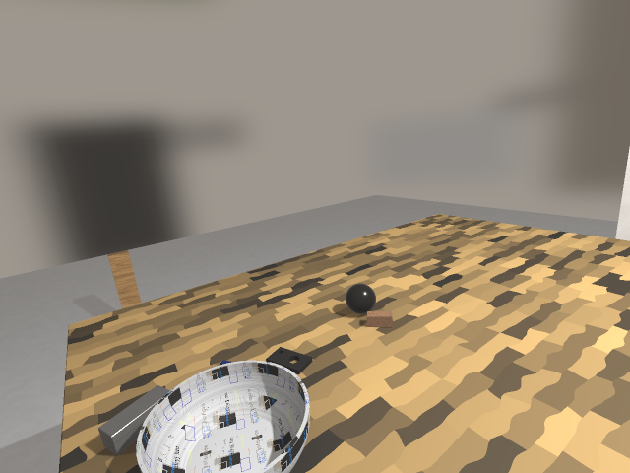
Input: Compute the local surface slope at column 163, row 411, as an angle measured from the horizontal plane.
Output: Around 84°
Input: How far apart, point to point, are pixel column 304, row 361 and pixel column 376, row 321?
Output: Around 17.7 centimetres
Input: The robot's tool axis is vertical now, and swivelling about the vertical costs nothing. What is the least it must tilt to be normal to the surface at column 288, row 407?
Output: Around 51°
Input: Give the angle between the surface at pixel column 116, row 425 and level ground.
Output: Around 1°
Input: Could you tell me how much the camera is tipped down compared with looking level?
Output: Around 16°
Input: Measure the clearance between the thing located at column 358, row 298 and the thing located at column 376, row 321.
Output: Around 1.0 centimetres
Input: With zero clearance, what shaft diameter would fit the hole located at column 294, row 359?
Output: Around 2.1 centimetres
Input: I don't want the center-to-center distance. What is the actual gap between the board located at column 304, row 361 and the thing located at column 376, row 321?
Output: Around 14.7 centimetres
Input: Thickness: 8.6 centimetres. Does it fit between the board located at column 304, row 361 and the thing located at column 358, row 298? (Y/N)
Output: Y
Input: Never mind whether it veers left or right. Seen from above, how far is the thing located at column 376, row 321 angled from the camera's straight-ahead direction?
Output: Around 78°
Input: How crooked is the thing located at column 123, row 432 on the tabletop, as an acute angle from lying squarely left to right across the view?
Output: Around 59°
